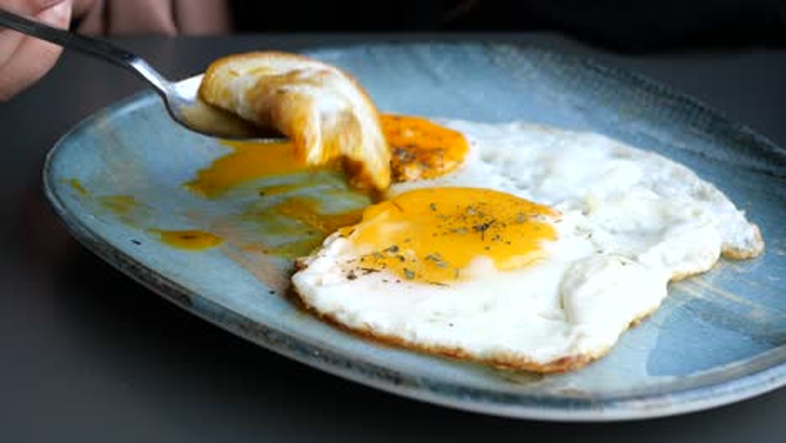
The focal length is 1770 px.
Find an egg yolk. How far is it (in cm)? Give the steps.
Pixel: (449, 234)
Opposite edges: (343, 235), (556, 218)
Apparent span = sqrt((556 - 343)^2 + (235 - 218)^2) = 214 px
True span: about 5.5 cm
Distance = focal length * true span / apparent span = 1770 * 5.5 / 214 = 45.5 cm
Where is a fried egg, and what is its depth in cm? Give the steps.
Pixel: (518, 244)
Opposite edges: (299, 267), (756, 227)
Apparent span = sqrt((756 - 299)^2 + (267 - 227)^2) = 459 px
True span: about 11.7 cm
Distance = focal length * true span / apparent span = 1770 * 11.7 / 459 = 45.1 cm
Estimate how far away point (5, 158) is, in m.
0.540
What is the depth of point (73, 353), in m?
0.426
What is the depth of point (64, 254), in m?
0.473
